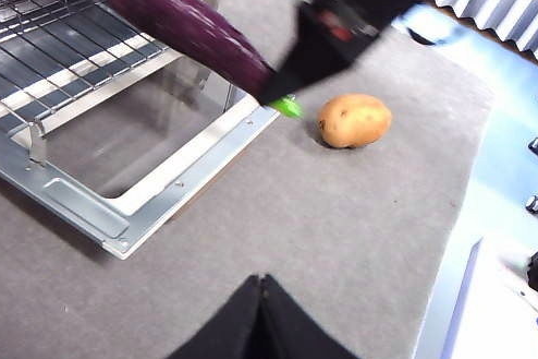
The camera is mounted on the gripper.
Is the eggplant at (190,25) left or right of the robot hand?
Left.

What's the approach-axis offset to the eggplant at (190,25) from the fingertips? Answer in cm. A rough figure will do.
26cm.

